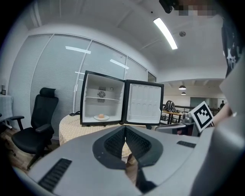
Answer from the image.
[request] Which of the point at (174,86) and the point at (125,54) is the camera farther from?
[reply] the point at (174,86)
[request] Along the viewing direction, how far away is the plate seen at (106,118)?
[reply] 55.7 cm
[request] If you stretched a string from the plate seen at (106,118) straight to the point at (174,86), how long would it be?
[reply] 436.4 cm
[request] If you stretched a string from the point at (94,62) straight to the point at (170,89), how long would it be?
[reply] 433.5 cm
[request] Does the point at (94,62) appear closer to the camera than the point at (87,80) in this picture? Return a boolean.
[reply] false
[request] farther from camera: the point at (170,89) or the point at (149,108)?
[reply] the point at (170,89)
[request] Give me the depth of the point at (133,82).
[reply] 57.1 cm
